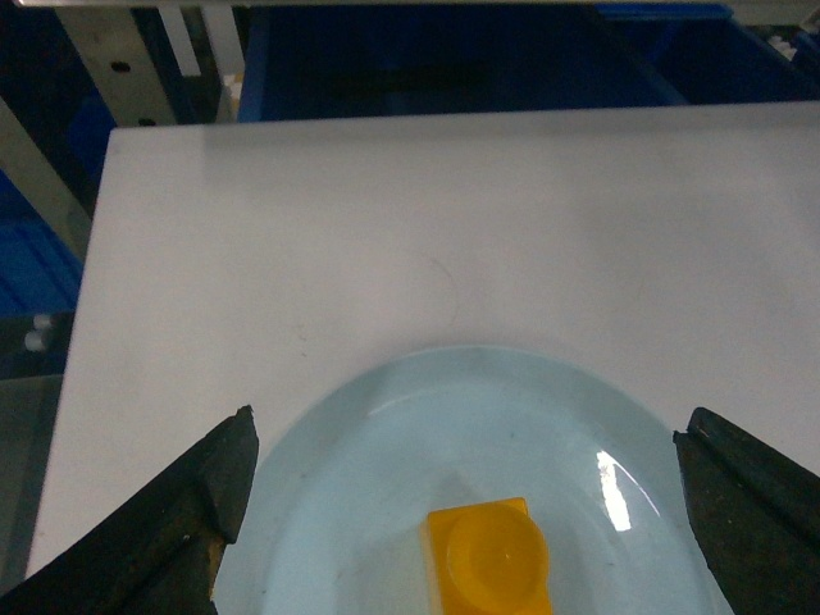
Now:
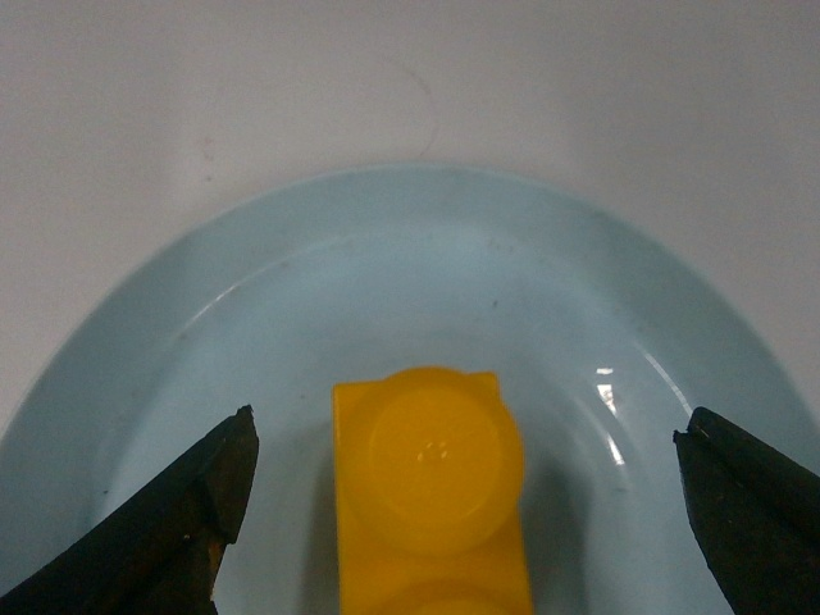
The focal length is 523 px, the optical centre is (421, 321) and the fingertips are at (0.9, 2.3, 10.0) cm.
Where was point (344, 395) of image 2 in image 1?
[436, 518]
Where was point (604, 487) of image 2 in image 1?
[598, 563]
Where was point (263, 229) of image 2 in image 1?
[353, 397]
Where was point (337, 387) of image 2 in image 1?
[431, 514]
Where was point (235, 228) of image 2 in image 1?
[335, 398]
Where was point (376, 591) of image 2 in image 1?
out of view
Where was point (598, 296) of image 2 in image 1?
[581, 424]
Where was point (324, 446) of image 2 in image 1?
[407, 547]
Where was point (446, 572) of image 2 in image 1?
out of view
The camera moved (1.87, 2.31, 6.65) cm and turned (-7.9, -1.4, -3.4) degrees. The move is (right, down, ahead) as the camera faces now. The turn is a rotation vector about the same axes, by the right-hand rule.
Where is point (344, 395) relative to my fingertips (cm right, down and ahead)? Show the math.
In image 1: (436, 518)
Lens distortion: small
Without the rotation = (436, 518) rotated by (7.9, 1.4, 3.4) degrees = (439, 440)
Shift in x = 439 − 344 = 95 px
Pixels from centre = 439 − 421 = 18 px
Depth = (focal length × move right − pixels from centre × move ahead) ÷ shift = (523 × 1.87 − 18 × 6.65) ÷ 95 = (978.01 − 119.7) ÷ 95 = 858.31 ÷ 95 = 9.0 cm
Right of the camera = (x − centre x) × depth ÷ focal length = (344 − 421) × 9.0 ÷ 523 = -1.3 cm
Down from the camera = (y − centre y) × depth ÷ focal length = (395 − 321) × 9.0 ÷ 523 = 1.3 cm
From the fingertips = (right, down, depth) − fingertips = (-1.3, 1.3, 9.0) − (0.9, 2.3, 10.0) = (-2.2, -1.0, -1.0) cm
Between the fingers? maybe
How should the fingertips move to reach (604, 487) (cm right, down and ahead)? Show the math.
In image 1: (598, 563)
Lens distortion: small
Without the rotation = (598, 563) rotated by (7.9, 1.4, 3.4) degrees = (591, 492)
Shift in x = 591 − 604 = -13 px
Pixels from centre = 591 − 421 = 170 px
Depth = (focal length × move right − pixels from centre × move ahead) ÷ shift = (523 × 1.87 − 170 × 6.65) ÷ (-13) = (978.01 − 1130.5) ÷ (-13) = -152.49 ÷ (-13) = 11.7 cm
Right of the camera = (x − centre x) × depth ÷ focal length = (604 − 421) × 11.7 ÷ 523 = 4.1 cm
Down from the camera = (y − centre y) × depth ÷ focal length = (487 − 321) × 11.7 ÷ 523 = 3.7 cm
From the fingertips = (right, down, depth) − fingertips = (4.1, 3.7, 11.7) − (0.9, 2.3, 10.0) = (3.2, 1.4, 1.7) cm
Between the fingers? no
